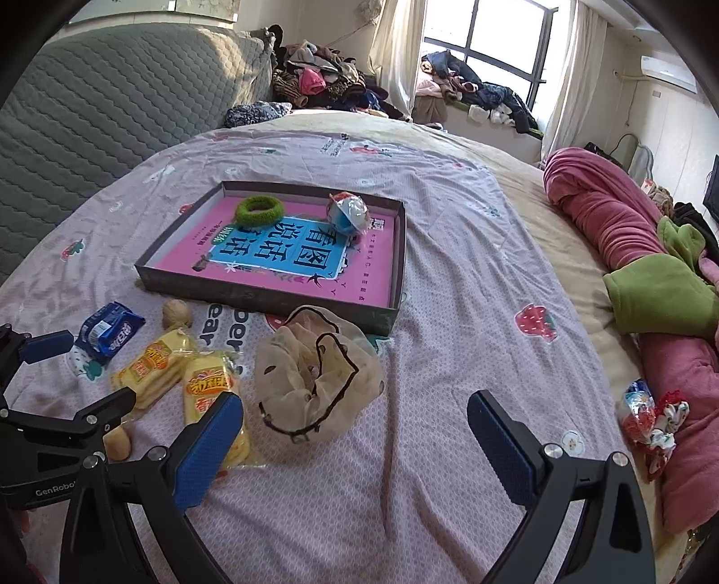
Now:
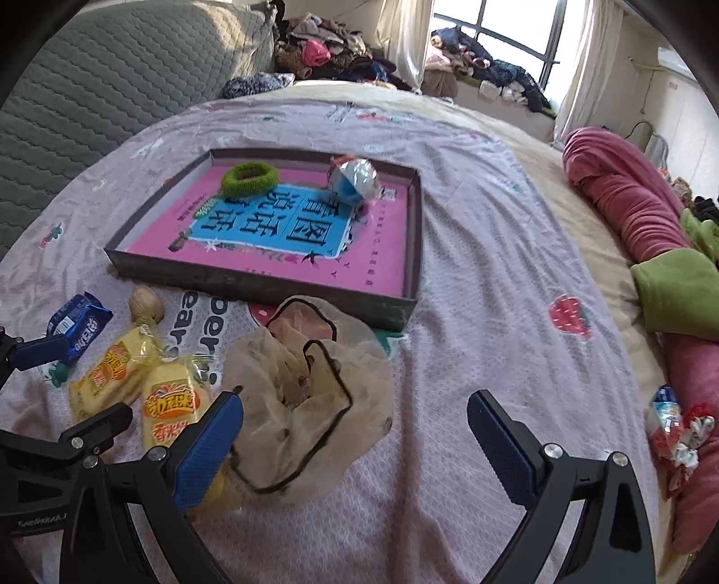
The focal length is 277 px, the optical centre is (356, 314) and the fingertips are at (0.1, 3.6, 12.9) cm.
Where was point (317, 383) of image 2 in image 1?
[327, 364]
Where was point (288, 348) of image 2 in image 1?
[302, 343]
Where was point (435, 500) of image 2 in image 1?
[417, 461]
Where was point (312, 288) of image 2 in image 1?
[317, 301]
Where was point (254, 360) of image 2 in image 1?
[279, 348]
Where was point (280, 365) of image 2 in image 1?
[299, 353]
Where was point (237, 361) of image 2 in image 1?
[267, 349]
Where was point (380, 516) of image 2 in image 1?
[373, 471]
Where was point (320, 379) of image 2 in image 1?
[329, 361]
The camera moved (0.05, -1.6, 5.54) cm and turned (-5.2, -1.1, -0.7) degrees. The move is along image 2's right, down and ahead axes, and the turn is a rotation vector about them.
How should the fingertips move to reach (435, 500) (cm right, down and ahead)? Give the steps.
Same point in image 1: (417, 461)
Lens distortion: too large to triangulate
Estimated depth ≈ 12.2 cm
Right of the camera ≈ 4.3 cm
Down from the camera ≈ 10.2 cm
Offset = (right, down, depth) − fingertips = (4.3, 10.2, 12.2) − (0.1, 3.6, 12.9) = (4.2, 6.6, -0.7) cm
If I closed now, would that point be between the fingertips? no
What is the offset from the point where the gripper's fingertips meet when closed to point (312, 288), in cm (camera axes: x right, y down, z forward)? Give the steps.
Same point in image 1: (317, 301)
Lens distortion: small
With the camera's turn undone = (317, 301) rotated by (5.2, 1.1, 0.7) degrees = (322, 275)
Shift in y = 275 − 288 = -13 px
Pixels from centre = 275 − 314 = -39 px
Depth = (focal length × move down − pixels from centre × move ahead) / shift = (277 × (-1.6) − (-39) × 5.54) / (-13) = (-443.2 − (-216.06)) / (-13) = -227.14 / (-13) = 17.5 cm
Right of the camera = (x − centre x) × depth / focal length = (312 − 356) × 17.5 / 277 = -2.8 cm
Down from the camera = (y − centre y) × depth / focal length = (288 − 314) × 17.5 / 277 = -1.6 cm
Offset = (right, down, depth) − fingertips = (-2.8, -1.6, 17.5) − (0.1, 3.6, 12.9) = (-2.9, -5.2, 4.6) cm
If I closed now, would that point be between the fingertips? no
